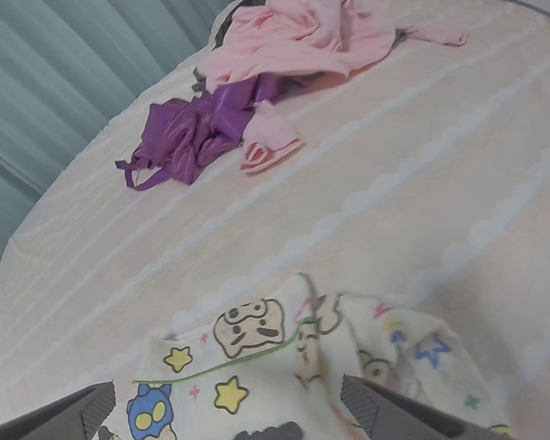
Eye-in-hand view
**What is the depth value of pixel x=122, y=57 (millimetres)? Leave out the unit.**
987

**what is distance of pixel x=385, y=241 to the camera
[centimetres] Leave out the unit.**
16.7

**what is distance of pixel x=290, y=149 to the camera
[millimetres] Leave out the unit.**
249

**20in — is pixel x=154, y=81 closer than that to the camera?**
No

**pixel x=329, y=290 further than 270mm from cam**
No

